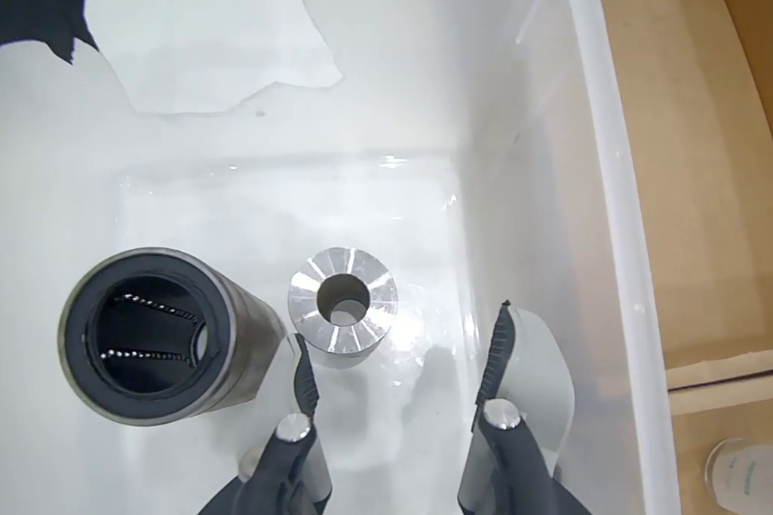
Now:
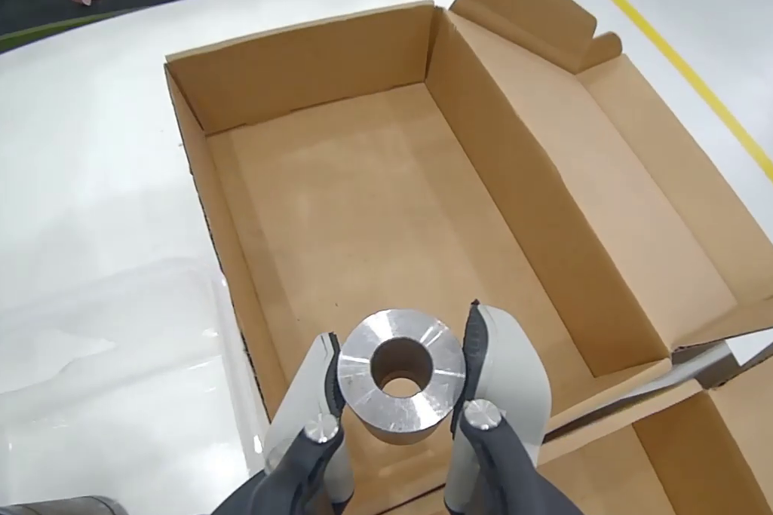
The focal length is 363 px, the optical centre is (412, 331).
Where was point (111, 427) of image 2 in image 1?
[270, 217]
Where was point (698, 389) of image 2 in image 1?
out of view
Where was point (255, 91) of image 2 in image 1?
out of view
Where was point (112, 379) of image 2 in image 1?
[280, 155]
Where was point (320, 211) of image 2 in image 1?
hidden
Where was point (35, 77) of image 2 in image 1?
out of view
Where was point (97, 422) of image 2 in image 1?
[251, 206]
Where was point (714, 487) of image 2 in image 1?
out of view
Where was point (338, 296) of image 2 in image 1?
hidden
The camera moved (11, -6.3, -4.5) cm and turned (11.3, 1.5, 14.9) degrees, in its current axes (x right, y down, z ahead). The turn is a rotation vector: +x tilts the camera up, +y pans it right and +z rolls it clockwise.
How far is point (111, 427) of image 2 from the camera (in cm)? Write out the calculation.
In image 1: (270, 217)
Lens distortion: too large to triangulate
Depth ≈ 22.3 cm
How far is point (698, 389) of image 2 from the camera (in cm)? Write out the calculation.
In image 1: out of view, so can't triangulate
Depth ≈ 18.7 cm
